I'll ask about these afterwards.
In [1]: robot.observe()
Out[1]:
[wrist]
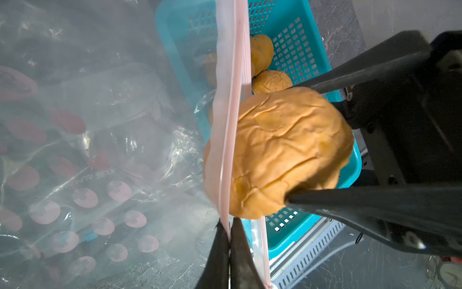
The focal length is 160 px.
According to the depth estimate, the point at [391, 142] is 4.2 in from the camera.
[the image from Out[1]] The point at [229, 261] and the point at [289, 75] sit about 13.6 in from each other.
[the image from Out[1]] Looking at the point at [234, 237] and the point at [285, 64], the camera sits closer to the point at [234, 237].
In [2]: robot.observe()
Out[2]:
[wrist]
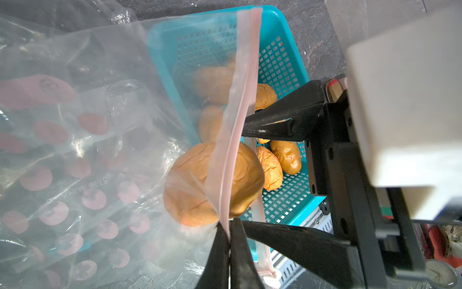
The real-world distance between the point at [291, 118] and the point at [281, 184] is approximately 9.1 in.
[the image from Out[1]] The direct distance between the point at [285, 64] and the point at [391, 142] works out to 10.9 in.
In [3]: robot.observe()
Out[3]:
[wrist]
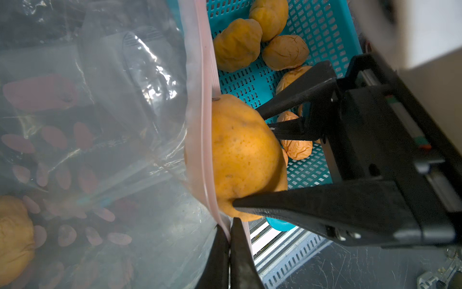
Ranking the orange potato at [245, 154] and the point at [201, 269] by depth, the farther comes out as the point at [201, 269].
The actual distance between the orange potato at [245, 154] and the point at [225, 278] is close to 2.2 in.
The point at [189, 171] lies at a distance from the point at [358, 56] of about 4.7 in.
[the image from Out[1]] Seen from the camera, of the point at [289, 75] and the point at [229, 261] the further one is the point at [289, 75].
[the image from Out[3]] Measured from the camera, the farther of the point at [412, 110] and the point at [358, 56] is the point at [358, 56].
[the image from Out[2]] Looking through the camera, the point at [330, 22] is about 21.7 in away.
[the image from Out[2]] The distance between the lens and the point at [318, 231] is 3.5 in.
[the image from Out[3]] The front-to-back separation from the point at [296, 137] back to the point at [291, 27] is 6.7 in.
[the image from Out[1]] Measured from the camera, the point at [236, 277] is 2.4 in away.
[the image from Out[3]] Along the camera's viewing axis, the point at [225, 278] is 2.4 in out.
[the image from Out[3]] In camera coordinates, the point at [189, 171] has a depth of 3.6 in.
